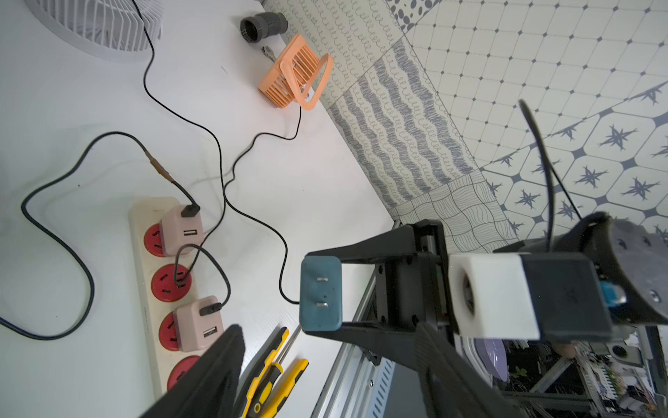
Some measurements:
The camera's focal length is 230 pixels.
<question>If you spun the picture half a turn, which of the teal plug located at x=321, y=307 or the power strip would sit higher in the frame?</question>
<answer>the teal plug</answer>
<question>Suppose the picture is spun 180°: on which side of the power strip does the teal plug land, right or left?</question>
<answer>left</answer>
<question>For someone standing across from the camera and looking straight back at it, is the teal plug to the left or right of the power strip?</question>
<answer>left</answer>
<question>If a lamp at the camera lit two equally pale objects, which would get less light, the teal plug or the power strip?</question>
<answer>the power strip</answer>
